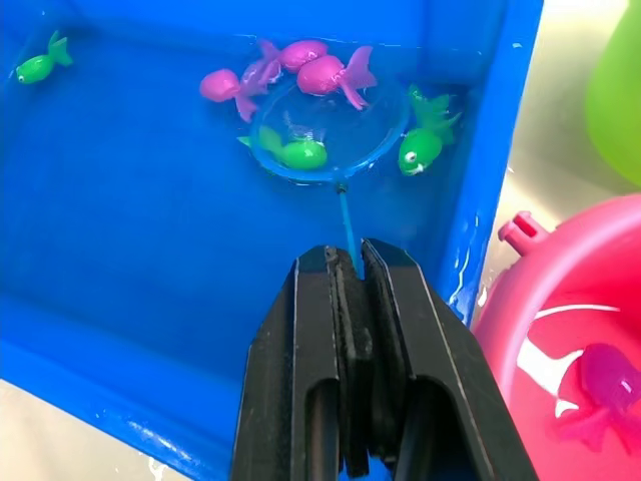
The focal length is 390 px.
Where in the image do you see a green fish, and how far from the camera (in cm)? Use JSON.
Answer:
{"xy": [299, 152], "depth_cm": 17.4}

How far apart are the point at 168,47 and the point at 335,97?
0.12 metres

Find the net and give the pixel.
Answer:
[336, 124]

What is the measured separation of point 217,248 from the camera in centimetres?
18.4

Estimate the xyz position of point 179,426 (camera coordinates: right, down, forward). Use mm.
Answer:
(-37, 49, 101)

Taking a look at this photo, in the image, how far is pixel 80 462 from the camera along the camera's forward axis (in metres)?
0.17

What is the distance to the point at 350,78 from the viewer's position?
0.19 metres

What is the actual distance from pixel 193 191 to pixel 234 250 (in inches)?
1.59

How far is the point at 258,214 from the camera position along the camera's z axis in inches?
7.31

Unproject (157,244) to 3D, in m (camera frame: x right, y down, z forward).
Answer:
(-0.080, 0.003, 0.191)

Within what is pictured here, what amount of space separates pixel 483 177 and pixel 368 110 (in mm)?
90

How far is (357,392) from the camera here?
0.197 ft

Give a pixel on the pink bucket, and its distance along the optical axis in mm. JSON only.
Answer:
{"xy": [571, 330], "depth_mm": 156}

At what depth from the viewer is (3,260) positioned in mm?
205

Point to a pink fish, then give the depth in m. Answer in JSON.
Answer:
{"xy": [601, 386], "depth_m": 0.147}

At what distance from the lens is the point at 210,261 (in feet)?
0.60

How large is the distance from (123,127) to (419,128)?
163 millimetres

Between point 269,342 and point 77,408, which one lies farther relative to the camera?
point 77,408

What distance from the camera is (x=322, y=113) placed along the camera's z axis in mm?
190

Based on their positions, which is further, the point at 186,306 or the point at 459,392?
the point at 186,306

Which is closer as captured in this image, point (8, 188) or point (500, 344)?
point (500, 344)
